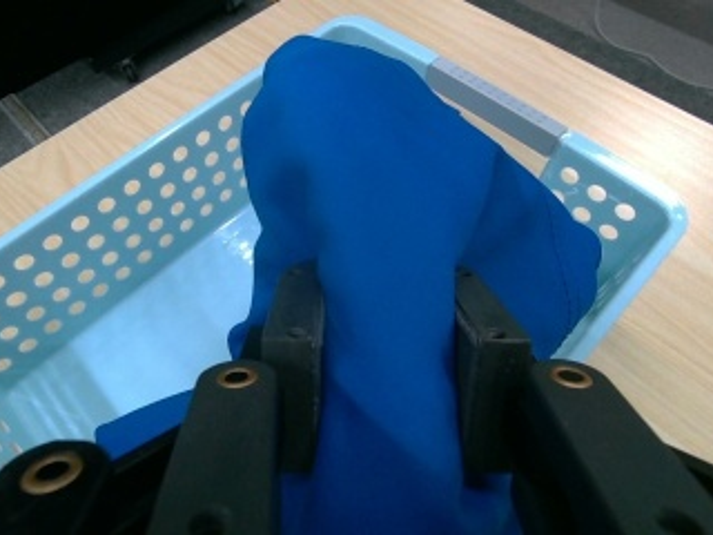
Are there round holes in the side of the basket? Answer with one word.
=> Yes
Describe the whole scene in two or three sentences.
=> A black two-fingered gripper is holding a piece of dark blue fabric over a light blue plastic basket with round holes in its sides. The basket sits on a light wood-grain surface, and a dark floor is visible in the background.
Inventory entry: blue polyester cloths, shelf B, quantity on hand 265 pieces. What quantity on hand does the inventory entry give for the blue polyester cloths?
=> The entry gives a quantity on hand of 265 pieces.
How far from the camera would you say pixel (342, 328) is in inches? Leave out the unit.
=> 3.1
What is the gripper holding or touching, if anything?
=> The gripper is holding a piece of blue fabric between its fingers.
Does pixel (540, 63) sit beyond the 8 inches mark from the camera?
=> yes
